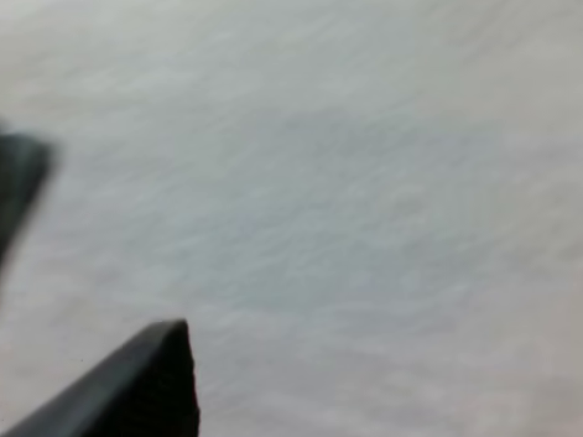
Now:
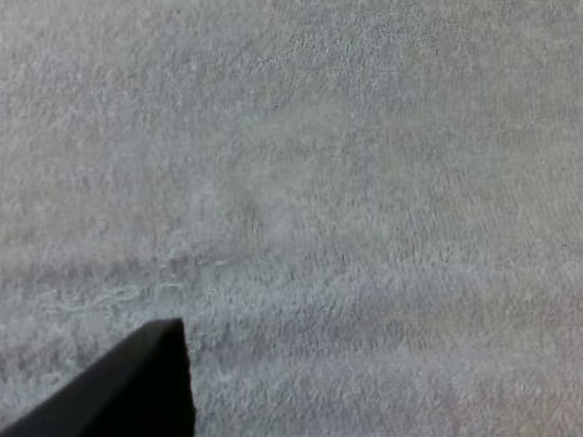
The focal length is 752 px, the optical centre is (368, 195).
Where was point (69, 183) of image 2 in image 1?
[451, 374]
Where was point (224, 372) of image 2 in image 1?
out of view
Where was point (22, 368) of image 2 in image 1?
out of view
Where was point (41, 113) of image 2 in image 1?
[423, 284]
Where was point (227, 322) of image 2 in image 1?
out of view
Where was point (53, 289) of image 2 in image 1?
out of view
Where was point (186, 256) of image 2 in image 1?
out of view
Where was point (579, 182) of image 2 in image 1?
out of view
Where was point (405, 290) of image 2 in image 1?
out of view
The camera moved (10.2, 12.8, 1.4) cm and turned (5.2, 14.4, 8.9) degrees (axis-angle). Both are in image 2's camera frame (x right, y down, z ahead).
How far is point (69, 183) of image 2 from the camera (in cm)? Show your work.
In image 1: (451, 374)
Lens distortion: small
Corrected for the turn = (451, 374) rotated by (-5.2, -14.4, -8.9) degrees = (294, 447)
Disparity in y = 447 - 183 = 264 px
Pixels from centre = 447 - 195 = 252 px
Depth = (focal length * move down - pixels from centre * move ahead) / disparity = (752 * 12.8 - 252 * 1.4) / 264 = (9625.6 - 352.8) / 264 = 9272.8 / 264 = 35.1 cm
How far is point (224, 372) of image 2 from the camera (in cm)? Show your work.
In image 1: out of view, so can't triangulate
Depth by eye: about 28.7 cm
